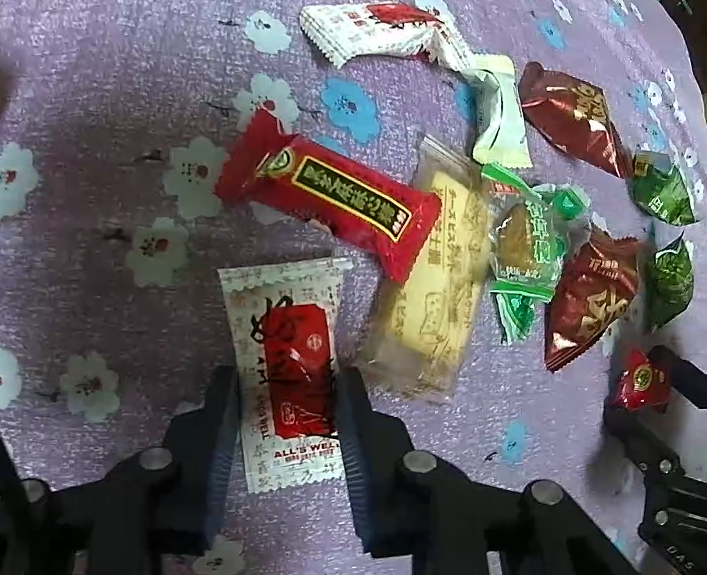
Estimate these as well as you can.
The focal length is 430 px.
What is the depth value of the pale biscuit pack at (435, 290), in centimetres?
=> Around 14.2 centimetres.
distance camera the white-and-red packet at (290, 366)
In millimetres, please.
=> I'd say 124 millimetres.
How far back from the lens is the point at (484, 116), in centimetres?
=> Depth: 16.2 centimetres.
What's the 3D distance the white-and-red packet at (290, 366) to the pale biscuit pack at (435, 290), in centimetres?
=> Roughly 5.4 centimetres.
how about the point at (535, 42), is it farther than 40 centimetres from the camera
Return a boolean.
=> false
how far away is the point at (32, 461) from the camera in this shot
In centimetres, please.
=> I'd say 9.1 centimetres.
